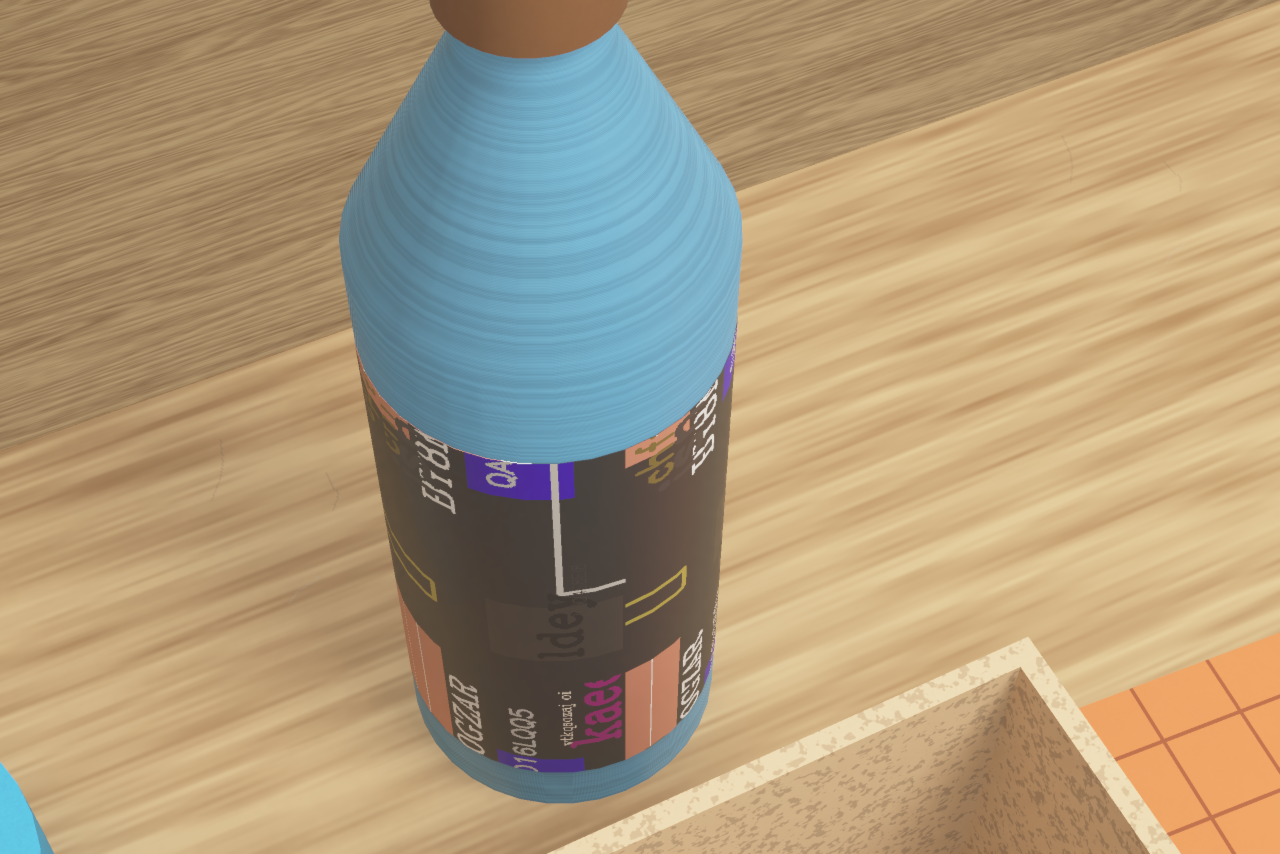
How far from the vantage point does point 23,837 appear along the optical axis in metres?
0.406

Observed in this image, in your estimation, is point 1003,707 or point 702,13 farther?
point 702,13

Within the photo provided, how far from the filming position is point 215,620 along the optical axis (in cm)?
46.6

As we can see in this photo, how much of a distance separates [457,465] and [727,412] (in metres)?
0.054

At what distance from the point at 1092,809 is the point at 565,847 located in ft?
0.276

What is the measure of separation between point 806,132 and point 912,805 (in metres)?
1.460

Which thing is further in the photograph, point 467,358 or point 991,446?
point 991,446

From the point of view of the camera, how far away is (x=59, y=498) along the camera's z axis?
486 millimetres

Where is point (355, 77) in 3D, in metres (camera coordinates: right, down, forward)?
(-0.257, -0.316, 1.804)

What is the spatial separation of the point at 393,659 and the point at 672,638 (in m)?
0.088

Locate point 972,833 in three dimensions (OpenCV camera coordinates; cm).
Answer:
(6.2, 7.5, 36.9)

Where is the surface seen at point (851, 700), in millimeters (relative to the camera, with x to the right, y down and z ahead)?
(48, 62, 454)

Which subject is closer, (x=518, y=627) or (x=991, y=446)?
(x=518, y=627)

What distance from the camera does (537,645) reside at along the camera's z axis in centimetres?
38.3

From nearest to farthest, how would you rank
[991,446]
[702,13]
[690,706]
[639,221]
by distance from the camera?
[639,221] < [690,706] < [991,446] < [702,13]

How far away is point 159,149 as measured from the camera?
174.8 cm

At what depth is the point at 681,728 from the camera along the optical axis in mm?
437

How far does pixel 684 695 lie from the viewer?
42.6 cm

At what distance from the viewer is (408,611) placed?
407 mm

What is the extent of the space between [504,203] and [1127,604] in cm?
22.7

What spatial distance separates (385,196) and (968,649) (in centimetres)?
20.5

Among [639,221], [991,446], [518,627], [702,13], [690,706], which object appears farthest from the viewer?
[702,13]

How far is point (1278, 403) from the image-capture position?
1.658 ft
